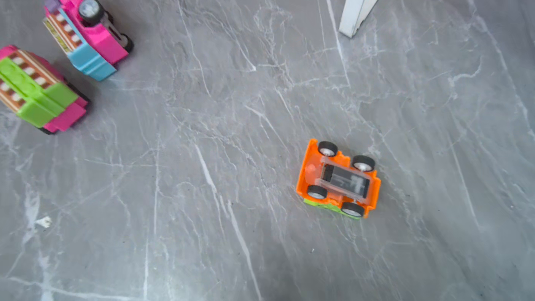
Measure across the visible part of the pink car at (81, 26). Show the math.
Actual size ≈ 3.2 cm
Opposite edges: (59, 45), (103, 8)
Apparent size = √((103 − 59)² + (45 − 8)²) = 57 px
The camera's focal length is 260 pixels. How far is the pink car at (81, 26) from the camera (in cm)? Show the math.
Depth = focal length × actual size ÷ apparent size = 260 × 3.2 ÷ 57 = 14.6 cm
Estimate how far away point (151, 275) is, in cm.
14.5
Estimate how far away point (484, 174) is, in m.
0.18
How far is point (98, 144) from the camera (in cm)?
16.0
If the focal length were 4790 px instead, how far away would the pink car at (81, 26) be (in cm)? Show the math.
Depth = focal length × actual size ÷ apparent size = 4790 × 3.2 ÷ 57 = 268.9 cm
